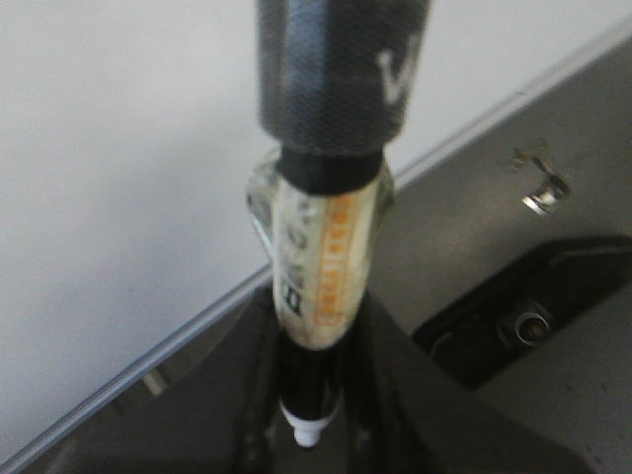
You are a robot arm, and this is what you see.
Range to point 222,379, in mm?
~76 millimeters

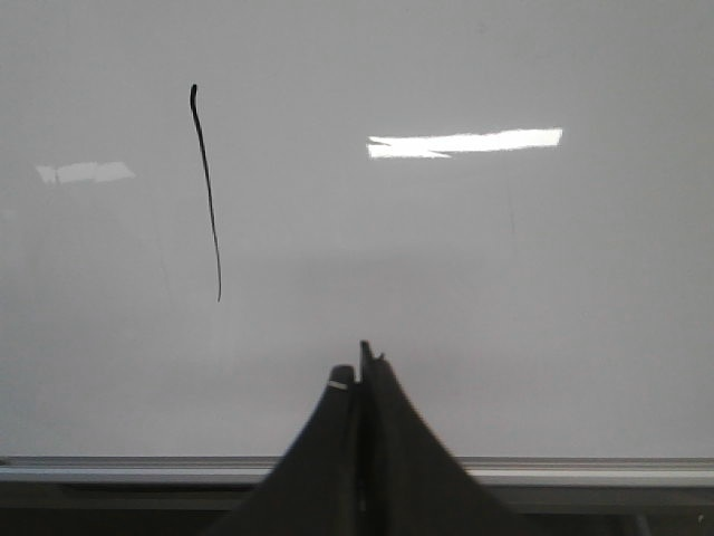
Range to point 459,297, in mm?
~344 millimeters

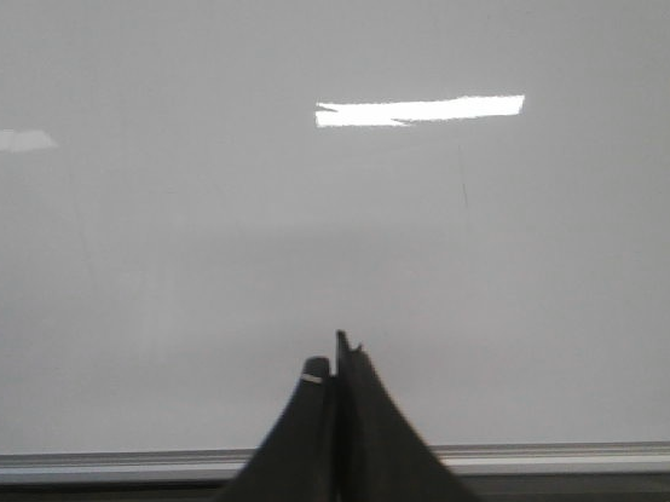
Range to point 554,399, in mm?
~354 millimeters

